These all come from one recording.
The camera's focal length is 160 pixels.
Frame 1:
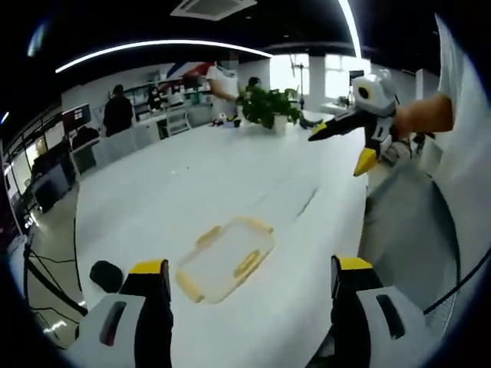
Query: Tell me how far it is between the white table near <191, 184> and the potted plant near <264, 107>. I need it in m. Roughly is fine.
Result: 0.57
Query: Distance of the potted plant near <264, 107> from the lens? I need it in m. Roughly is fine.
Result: 0.79
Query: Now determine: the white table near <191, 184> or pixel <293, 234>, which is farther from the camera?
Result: white table near <191, 184>
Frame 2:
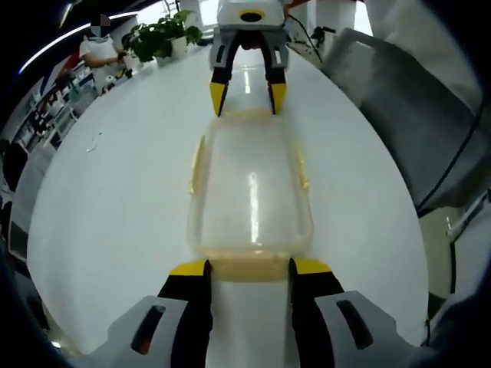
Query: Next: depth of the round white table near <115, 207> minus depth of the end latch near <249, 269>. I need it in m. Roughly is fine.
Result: 0.04
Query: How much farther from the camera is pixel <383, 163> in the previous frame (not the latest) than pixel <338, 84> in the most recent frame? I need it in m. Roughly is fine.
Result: 1.92
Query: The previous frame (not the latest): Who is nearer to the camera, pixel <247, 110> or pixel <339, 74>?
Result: pixel <247, 110>
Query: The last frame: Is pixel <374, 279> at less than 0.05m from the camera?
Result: no
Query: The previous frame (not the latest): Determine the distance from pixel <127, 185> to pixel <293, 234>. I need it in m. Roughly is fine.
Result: 0.60
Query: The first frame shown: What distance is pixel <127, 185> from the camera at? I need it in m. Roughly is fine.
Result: 0.50
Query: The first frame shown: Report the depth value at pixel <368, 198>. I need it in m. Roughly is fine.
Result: 0.39
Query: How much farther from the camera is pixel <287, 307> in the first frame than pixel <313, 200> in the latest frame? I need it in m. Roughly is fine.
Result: 0.04
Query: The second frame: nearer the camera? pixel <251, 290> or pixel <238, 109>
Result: pixel <251, 290>
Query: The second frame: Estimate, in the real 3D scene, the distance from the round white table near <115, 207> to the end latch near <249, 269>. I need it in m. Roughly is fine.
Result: 0.18
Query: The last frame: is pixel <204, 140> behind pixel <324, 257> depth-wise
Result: yes
